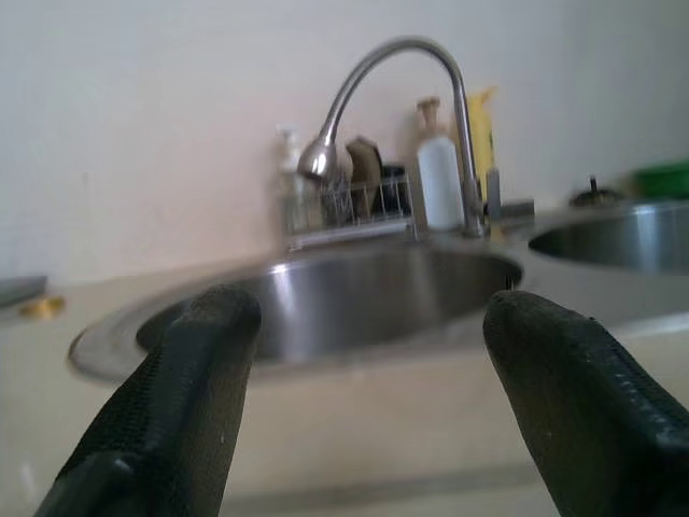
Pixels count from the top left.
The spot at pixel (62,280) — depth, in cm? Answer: 74.4 cm.
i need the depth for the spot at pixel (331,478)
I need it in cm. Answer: 13.8 cm.
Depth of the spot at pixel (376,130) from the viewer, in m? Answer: 0.685 m.
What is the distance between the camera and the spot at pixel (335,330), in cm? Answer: 60.3 cm.
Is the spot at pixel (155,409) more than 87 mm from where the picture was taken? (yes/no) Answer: No.
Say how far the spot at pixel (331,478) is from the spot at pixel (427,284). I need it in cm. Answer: 45.0 cm.
